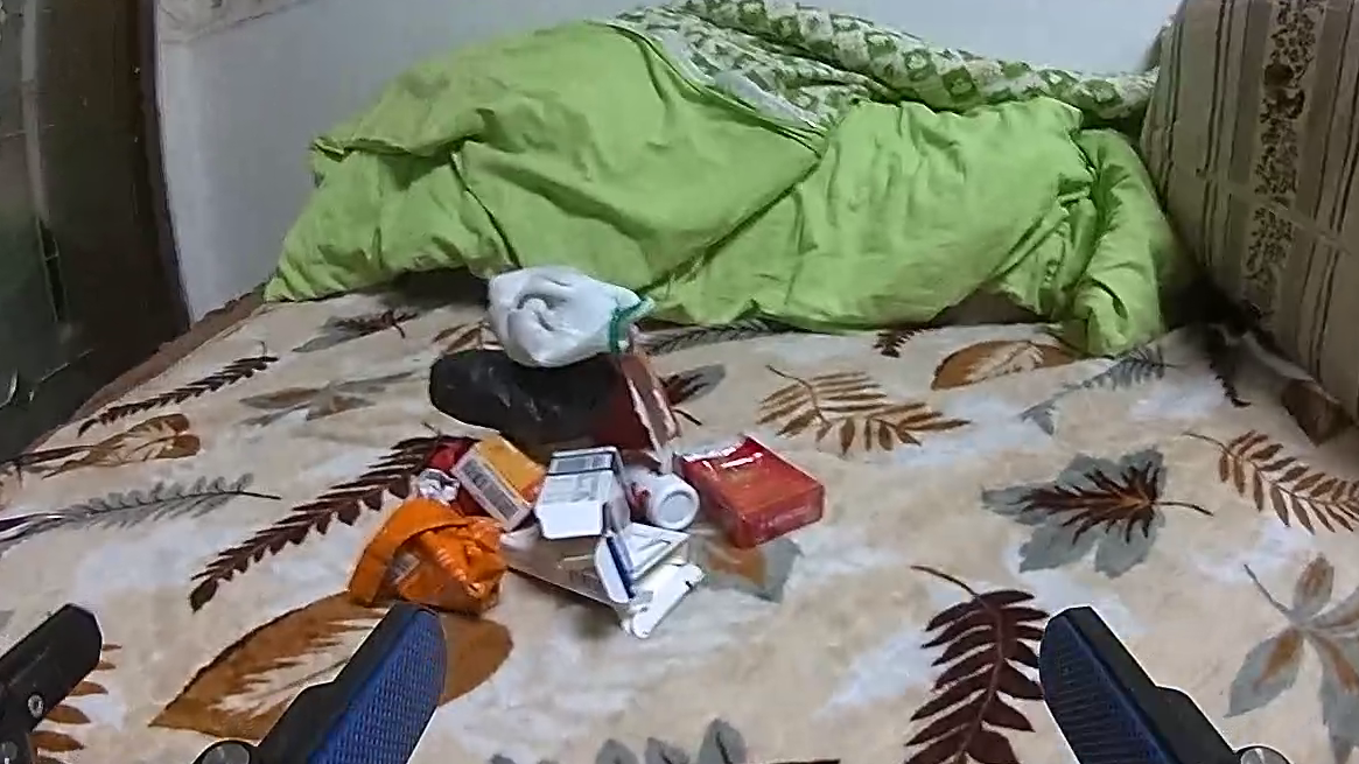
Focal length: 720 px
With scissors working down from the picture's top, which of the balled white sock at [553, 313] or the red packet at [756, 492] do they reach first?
the balled white sock

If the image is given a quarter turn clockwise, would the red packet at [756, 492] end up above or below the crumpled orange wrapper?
below

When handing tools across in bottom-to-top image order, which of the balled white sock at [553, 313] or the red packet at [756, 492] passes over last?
the balled white sock

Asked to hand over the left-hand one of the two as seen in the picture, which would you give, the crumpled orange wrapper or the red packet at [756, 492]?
the crumpled orange wrapper

